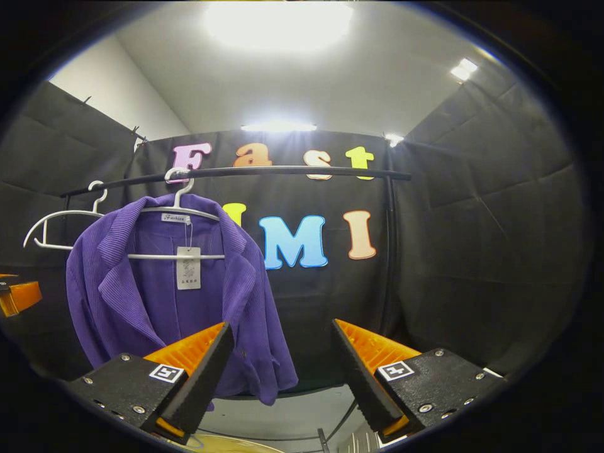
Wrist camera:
Q: Please tell me the depth of the paper tag at column 187, row 267 as seen from the camera. Measure in cm.
A: Approximately 33.1 centimetres
Q: Find the depth of the purple ribbed jacket at column 160, row 301. Measure in cm.
A: Approximately 27.7 centimetres
Q: Work out how far the black rail at column 255, row 170 is from the camera's viewpoint. Measure in cm.
A: Approximately 36.1 centimetres
Q: Guess how far the point at column 229, row 245 is from the lens. Measure in cm.
A: Approximately 35.1 centimetres
Q: Work out how far the point at column 272, row 116 is from the camera's viewpoint. Measure in cm.
A: Approximately 261.1 centimetres
Q: How far is the point at column 344, row 309 from where the picture was taken, in cm?
A: Approximately 96.3 centimetres
Q: Please report the distance between the lens and the point at column 181, row 156. Measure in cm.
A: Approximately 103.2 centimetres
